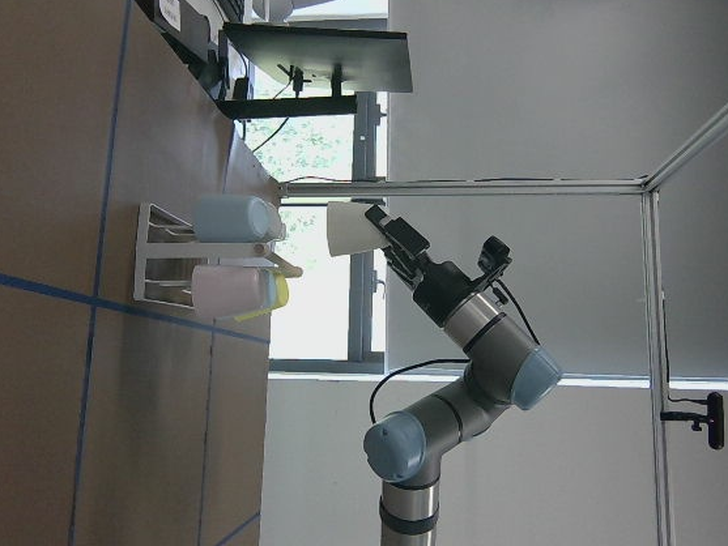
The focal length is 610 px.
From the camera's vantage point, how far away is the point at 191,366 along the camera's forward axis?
100.1cm

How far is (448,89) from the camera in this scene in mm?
2762

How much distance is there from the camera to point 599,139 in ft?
8.790

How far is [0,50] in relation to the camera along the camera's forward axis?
0.552 meters

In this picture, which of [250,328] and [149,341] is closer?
[149,341]

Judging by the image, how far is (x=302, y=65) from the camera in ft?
4.001

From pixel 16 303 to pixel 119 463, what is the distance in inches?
11.34

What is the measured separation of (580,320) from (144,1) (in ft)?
7.044

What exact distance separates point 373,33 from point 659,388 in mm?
979

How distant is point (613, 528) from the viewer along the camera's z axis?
2361mm

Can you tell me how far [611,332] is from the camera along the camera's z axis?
2.548 meters

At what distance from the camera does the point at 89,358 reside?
0.702 m

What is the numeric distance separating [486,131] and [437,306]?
210.5 centimetres

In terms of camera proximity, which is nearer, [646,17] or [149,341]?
[149,341]

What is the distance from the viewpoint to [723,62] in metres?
2.671

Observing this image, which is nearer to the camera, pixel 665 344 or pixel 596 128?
pixel 665 344

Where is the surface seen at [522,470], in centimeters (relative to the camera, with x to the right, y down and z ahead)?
(63.1, 79.1, 241.4)

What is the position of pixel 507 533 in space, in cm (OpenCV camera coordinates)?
(56.7, 102.9, 238.4)

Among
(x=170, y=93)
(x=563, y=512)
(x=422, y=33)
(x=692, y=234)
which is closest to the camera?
(x=170, y=93)

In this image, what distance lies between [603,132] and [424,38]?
91.1cm

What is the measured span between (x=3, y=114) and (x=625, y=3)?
9.380 feet

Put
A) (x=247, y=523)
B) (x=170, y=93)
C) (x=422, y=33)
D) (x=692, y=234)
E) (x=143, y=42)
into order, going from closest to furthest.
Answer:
(x=143, y=42) < (x=170, y=93) < (x=247, y=523) < (x=692, y=234) < (x=422, y=33)

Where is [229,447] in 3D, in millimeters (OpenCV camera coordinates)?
(-264, 342, 1191)
